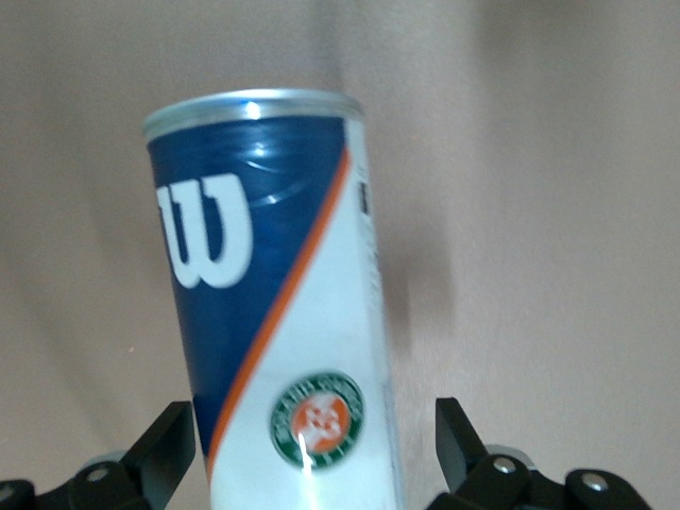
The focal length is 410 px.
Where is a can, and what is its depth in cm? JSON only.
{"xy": [260, 170], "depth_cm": 10.9}
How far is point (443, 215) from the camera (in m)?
0.19
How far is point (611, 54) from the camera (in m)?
0.18
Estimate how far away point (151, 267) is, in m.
0.19
